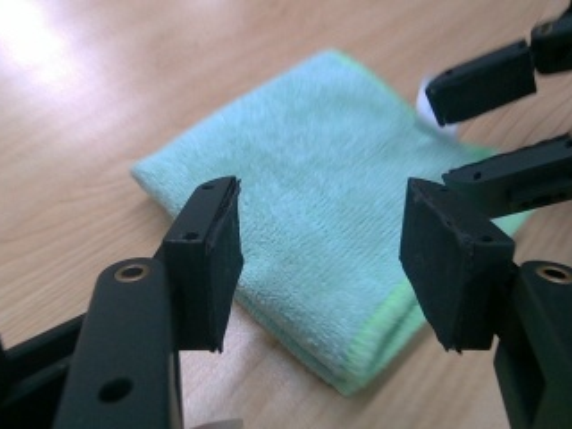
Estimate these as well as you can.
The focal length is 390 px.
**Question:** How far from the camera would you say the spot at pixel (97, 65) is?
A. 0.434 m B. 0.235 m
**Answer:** B

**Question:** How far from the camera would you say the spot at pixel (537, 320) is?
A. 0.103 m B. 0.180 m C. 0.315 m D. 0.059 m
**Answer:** D

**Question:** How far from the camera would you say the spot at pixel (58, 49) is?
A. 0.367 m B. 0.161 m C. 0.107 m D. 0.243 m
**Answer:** D

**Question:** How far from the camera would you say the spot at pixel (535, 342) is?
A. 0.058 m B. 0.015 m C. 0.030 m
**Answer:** A

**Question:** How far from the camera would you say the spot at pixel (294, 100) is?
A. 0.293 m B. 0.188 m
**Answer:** B

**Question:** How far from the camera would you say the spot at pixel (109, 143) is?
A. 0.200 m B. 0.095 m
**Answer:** A

